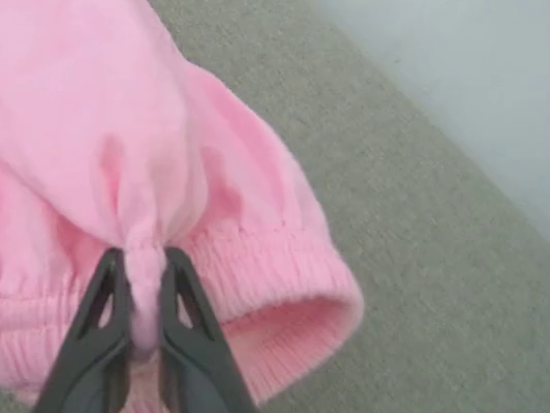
Is the spot at pixel (386,253) nearer to the camera than the spot at pixel (109,149), or the other way round?
a) the spot at pixel (386,253) b) the spot at pixel (109,149)
Answer:
b
What's the depth to the spot at pixel (386,58)?
a) 17.9 inches b) 26.5 inches c) 12.0 inches
Answer:
a
Tell me whether the spot at pixel (363,43) is closer to the camera than the gathered waistband located at (283,281).
a) No b) Yes
Answer:
a
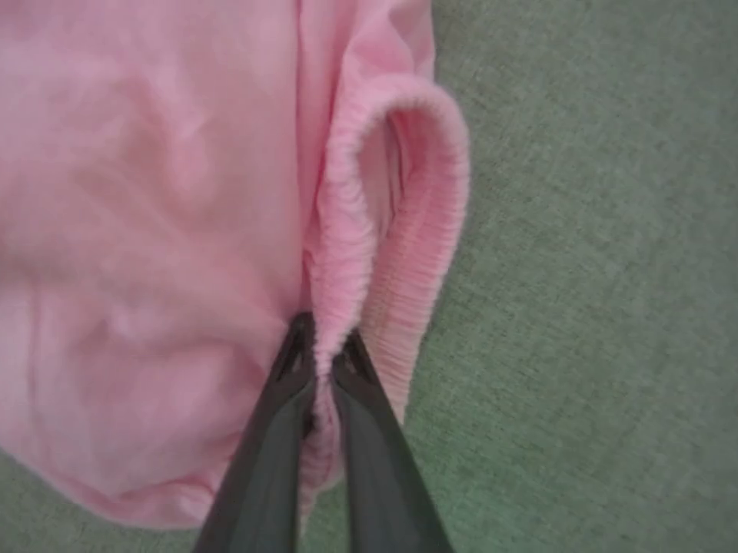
What's the depth to the spot at pixel (621,104)?
a) 10.6 inches b) 48.0 inches c) 5.0 inches d) 22.6 inches
Answer:
c
